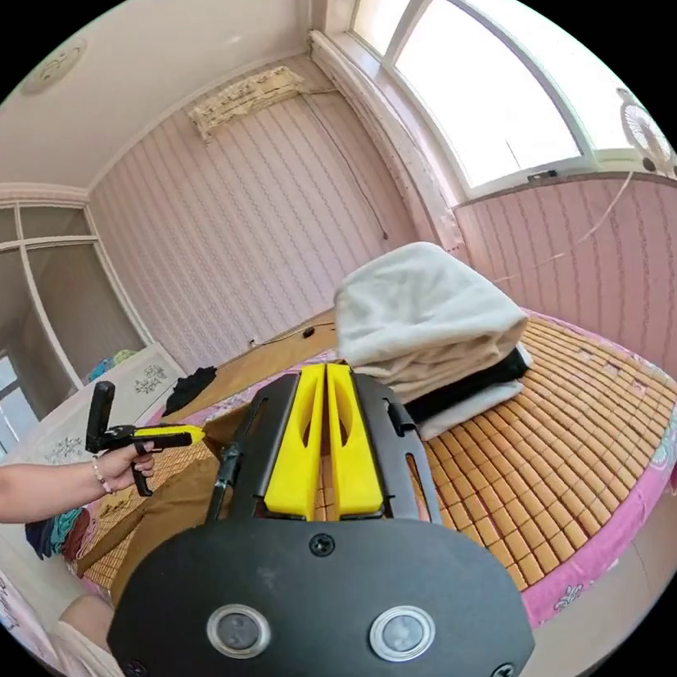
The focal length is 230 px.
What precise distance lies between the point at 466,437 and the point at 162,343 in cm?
215.2

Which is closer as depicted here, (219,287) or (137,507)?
(137,507)

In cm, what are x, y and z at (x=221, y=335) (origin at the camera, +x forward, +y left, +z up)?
(168.4, 93.1, 4.4)

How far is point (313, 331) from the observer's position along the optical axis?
131.3 centimetres

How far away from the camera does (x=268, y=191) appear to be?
1.379 m

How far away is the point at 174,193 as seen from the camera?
1.253 meters

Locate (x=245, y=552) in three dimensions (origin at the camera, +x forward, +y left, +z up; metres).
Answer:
(0.034, 0.021, -0.048)

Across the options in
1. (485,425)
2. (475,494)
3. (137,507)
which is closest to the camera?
(475,494)

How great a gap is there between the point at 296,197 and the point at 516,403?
165.4cm

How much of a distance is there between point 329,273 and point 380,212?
0.578m

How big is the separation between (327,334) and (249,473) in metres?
1.108

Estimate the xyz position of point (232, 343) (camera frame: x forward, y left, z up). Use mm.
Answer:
(1724, 856, -25)

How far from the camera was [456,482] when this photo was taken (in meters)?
0.241

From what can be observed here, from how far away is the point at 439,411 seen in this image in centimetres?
33.2

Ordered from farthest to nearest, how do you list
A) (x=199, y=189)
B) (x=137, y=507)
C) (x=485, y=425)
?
1. (x=199, y=189)
2. (x=137, y=507)
3. (x=485, y=425)

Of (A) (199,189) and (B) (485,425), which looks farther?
(A) (199,189)

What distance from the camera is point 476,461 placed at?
253 millimetres

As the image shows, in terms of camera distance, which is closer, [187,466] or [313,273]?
[187,466]

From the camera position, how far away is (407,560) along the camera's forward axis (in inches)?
1.37

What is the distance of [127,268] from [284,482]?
7.268 feet

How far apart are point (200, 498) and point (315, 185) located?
1769 mm

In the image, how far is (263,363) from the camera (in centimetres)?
120.9

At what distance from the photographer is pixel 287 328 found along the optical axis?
1741 millimetres
